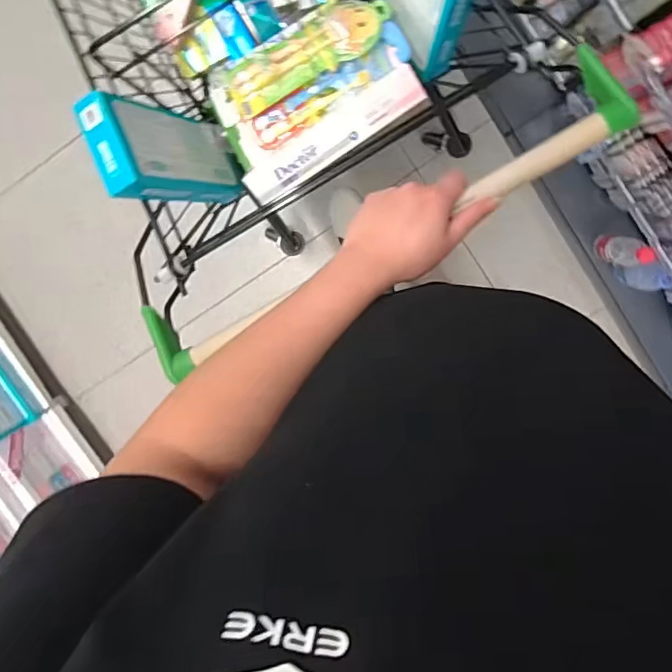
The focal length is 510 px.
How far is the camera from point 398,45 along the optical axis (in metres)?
0.587

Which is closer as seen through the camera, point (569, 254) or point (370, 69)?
point (370, 69)

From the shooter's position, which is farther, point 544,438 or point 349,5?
point 349,5

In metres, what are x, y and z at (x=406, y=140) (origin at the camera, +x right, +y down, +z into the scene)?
(0.183, -0.498, 1.240)

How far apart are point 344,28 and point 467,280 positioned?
83.1 cm

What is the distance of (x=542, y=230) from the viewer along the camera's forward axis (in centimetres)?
121.5

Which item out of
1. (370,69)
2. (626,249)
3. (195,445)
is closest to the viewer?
(195,445)

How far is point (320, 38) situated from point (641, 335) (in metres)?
1.020

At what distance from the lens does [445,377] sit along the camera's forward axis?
490mm

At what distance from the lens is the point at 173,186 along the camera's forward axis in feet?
1.994

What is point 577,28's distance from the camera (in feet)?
2.831

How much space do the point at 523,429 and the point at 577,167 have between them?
0.876 metres

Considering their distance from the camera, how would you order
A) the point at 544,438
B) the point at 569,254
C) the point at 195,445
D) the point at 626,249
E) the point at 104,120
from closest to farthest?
the point at 195,445 < the point at 544,438 < the point at 104,120 < the point at 626,249 < the point at 569,254

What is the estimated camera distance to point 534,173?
466 millimetres

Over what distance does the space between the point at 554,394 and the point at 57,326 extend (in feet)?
4.708

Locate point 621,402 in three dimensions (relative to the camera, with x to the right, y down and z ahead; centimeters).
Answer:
(23.7, 5.4, 42.3)

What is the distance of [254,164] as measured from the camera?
0.633m

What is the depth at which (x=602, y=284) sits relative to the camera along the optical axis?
1.190 meters

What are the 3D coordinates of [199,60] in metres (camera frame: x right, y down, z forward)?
(-0.246, -0.501, 0.886)

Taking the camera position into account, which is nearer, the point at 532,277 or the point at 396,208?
the point at 396,208

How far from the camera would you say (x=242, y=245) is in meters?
1.365

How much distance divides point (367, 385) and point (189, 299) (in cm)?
88.0

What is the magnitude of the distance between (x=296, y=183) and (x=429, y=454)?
33.7 cm
